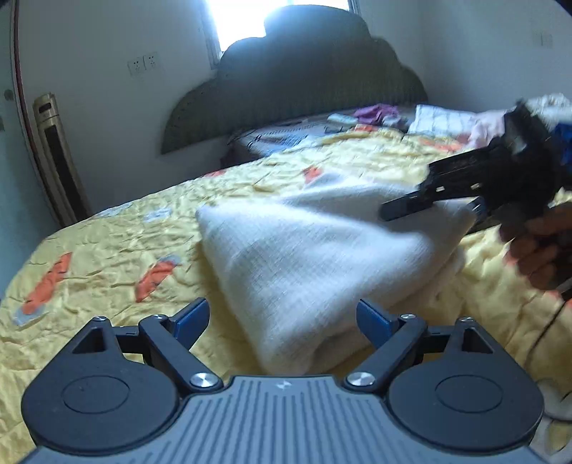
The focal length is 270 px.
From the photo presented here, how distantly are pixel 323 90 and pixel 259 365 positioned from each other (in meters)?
1.725

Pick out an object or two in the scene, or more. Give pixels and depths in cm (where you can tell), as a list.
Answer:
- yellow carrot-print quilt (107,257): 40.9 cm
- folded white ribbed knit sweater (322,257)

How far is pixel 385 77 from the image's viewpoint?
5.482ft

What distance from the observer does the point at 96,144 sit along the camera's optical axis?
3.618 ft

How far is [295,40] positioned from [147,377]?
1760 millimetres

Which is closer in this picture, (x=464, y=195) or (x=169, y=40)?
(x=464, y=195)

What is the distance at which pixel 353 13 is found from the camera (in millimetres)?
1351

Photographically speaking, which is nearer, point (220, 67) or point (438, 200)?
point (438, 200)

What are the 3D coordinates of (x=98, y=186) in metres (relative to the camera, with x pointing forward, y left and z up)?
(1.186, 1.006, 0.274)

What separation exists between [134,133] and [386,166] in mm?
1268

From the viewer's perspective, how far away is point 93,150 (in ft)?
3.626

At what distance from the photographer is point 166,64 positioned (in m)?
1.123

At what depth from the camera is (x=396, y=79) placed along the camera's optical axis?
5.648 ft

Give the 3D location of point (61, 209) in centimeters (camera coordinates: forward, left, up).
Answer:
(112.4, 125.3, 15.7)

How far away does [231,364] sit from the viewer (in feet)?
0.686

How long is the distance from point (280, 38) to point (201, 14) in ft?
1.630

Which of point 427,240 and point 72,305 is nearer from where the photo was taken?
point 427,240

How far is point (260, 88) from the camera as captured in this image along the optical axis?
1.380m
